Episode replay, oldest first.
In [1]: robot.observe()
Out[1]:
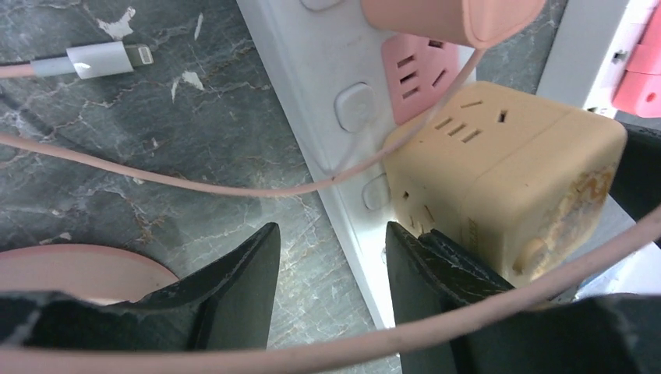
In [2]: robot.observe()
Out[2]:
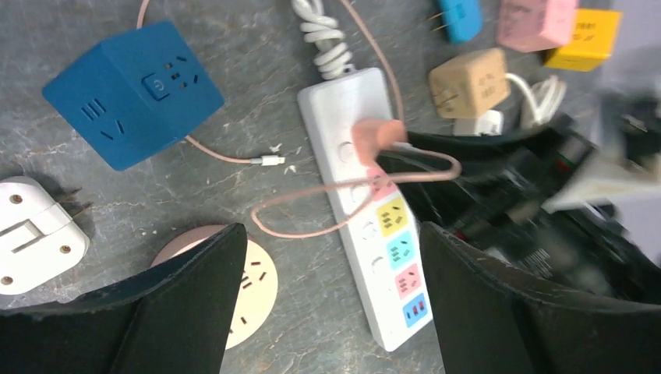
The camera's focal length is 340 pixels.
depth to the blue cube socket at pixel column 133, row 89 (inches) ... 7
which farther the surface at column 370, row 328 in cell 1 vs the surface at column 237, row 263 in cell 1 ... surface at column 370, row 328 in cell 1
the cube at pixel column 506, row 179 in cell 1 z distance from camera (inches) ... 4
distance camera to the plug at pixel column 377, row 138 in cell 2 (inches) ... 11
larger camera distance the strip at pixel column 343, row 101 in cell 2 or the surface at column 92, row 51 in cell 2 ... strip at pixel column 343, row 101 in cell 2
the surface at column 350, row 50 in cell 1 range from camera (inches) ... 4
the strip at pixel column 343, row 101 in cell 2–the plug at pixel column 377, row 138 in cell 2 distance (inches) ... 2
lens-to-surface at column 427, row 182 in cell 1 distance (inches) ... 4
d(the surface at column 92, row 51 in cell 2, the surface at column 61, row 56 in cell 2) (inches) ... 3
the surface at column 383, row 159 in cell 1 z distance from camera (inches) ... 5
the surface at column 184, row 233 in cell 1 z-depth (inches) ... 6
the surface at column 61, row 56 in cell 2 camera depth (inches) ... 8
